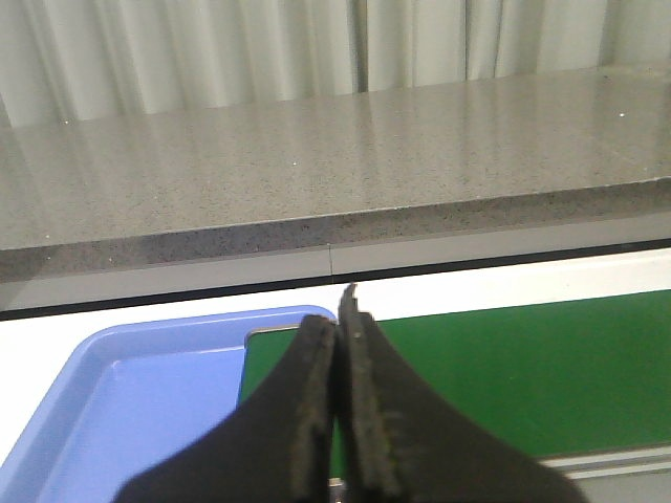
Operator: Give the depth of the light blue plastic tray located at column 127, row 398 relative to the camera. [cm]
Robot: 48.6
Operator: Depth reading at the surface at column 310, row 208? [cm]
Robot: 61.5
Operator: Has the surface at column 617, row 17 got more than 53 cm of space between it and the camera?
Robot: Yes
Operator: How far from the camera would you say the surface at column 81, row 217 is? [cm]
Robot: 64.6
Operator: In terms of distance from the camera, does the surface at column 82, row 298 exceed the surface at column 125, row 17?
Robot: No
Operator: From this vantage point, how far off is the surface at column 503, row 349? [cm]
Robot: 39.9
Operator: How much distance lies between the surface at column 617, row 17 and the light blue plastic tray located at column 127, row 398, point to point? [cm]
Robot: 124.4
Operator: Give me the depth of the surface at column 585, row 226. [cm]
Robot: 62.3
